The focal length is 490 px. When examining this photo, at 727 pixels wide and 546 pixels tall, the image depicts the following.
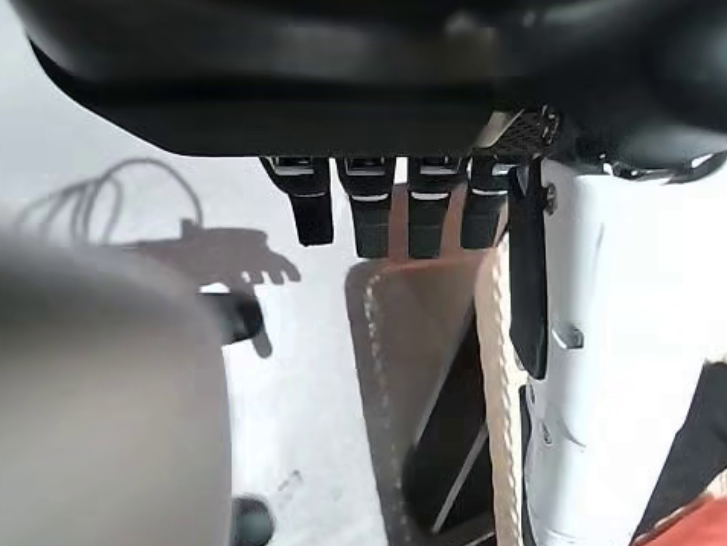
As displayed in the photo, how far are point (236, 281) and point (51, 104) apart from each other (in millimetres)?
282

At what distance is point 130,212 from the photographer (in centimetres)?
61.9

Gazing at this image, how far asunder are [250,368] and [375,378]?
0.564 ft

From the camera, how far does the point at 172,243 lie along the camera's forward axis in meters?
0.633

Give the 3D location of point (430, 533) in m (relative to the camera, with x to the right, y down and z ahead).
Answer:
(0.097, 0.376, 0.706)

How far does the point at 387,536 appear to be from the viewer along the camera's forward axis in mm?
690

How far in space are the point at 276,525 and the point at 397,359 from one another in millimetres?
267

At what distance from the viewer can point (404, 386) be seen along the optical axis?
71.6 centimetres

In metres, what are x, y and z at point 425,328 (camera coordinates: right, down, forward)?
(0.093, 0.083, 0.734)

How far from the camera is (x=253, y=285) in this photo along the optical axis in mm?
661

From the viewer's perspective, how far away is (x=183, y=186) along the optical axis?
0.641 meters

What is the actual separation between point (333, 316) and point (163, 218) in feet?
0.799

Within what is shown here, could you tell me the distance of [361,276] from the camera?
2.331 feet

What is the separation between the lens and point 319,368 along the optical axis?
26.82 inches

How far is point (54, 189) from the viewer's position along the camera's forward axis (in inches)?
23.47

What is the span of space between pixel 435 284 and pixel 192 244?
1.114 feet

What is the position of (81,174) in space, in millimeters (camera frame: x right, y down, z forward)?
(-322, -112, 605)

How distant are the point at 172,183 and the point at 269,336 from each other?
0.730 feet
